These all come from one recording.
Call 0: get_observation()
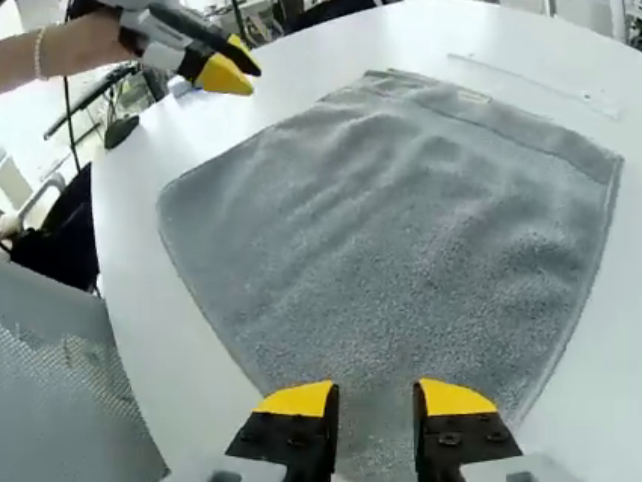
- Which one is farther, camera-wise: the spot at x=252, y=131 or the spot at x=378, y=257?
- The spot at x=252, y=131.
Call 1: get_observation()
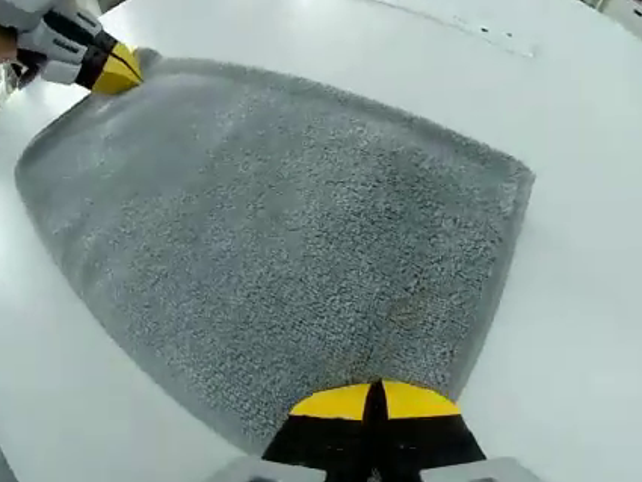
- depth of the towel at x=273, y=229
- 0.141 m.
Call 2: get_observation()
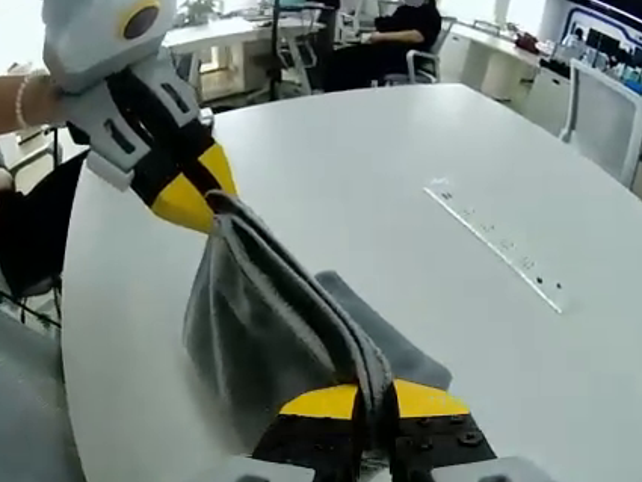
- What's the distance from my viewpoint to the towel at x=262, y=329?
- 0.168 m.
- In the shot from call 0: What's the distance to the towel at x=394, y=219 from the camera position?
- 0.226 m.
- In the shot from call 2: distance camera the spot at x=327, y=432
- 0.075 m.
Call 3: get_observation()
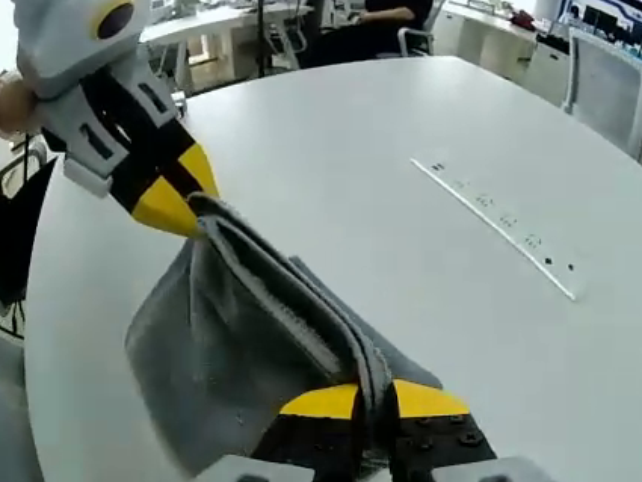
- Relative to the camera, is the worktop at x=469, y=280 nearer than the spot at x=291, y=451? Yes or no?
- No.
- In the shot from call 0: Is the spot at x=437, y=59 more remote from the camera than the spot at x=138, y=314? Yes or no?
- Yes.
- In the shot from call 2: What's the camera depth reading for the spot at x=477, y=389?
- 0.259 m.
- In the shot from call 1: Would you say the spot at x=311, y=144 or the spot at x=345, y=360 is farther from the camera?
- The spot at x=311, y=144.
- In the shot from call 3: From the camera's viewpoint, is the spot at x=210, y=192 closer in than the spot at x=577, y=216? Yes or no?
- Yes.
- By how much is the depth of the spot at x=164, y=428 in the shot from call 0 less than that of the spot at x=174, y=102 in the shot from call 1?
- 0.026 m.
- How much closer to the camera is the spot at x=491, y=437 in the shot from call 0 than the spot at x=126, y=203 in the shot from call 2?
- 0.396 m.
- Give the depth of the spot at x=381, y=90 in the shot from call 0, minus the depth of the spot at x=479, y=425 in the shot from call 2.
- 0.140 m.
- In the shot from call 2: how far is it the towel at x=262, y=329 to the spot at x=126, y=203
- 0.429 m.
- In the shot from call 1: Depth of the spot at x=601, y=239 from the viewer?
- 0.140 m.
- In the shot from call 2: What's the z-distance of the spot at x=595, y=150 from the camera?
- 0.800 m.
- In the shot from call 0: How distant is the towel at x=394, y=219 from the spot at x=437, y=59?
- 0.352 m.
